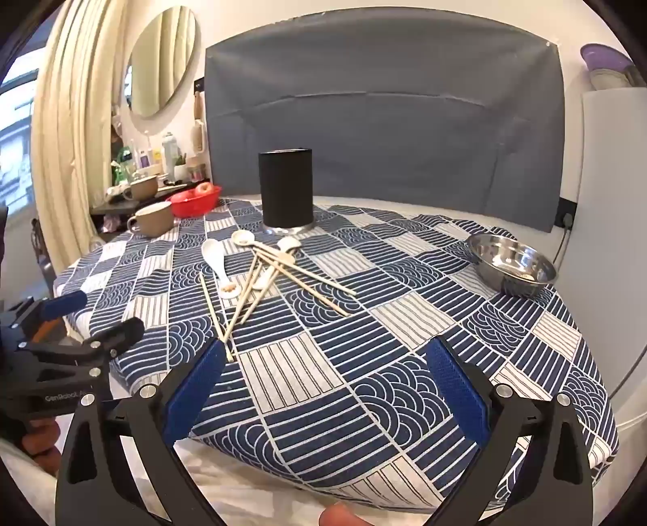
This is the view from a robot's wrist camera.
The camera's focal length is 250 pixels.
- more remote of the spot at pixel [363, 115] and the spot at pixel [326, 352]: spot at pixel [363, 115]
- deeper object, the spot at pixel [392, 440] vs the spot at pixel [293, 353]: spot at pixel [293, 353]
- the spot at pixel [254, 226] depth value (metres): 0.53
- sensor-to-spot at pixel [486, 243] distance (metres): 0.36
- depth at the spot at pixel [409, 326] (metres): 0.25
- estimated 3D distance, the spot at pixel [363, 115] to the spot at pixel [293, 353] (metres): 0.61
